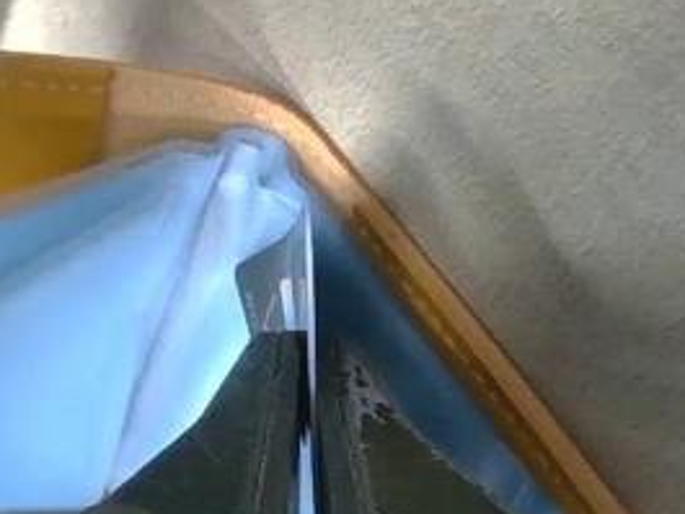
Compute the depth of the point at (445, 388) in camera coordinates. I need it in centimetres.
Somewhere near 14.7 centimetres.
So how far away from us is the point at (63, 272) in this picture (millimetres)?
That's 162 millimetres.
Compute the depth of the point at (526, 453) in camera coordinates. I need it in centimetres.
14.2 centimetres or so.
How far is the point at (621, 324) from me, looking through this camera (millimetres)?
The point at (621, 324) sits about 128 millimetres away.
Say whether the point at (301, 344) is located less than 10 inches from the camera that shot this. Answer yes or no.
yes
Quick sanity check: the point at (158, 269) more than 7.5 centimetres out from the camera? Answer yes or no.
yes
